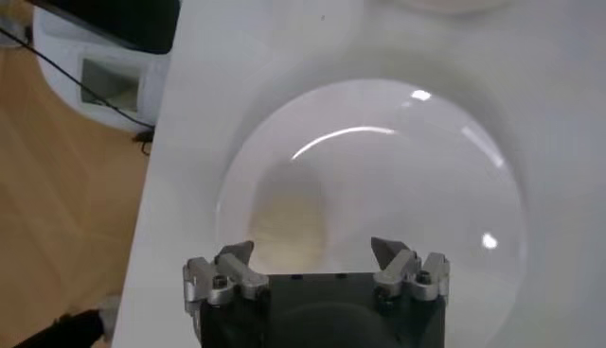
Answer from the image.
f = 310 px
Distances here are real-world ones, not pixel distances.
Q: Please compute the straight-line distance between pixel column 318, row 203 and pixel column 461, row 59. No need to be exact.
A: 9 inches
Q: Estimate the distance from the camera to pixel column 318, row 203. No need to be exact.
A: 13 inches
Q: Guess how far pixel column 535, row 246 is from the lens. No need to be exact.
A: 13 inches
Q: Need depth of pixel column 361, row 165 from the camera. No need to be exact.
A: 13 inches
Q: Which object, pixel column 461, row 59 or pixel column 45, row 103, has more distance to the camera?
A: pixel column 45, row 103
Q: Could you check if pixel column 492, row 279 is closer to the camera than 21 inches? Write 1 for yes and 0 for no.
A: 1
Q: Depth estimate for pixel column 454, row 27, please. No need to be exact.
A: 13 inches
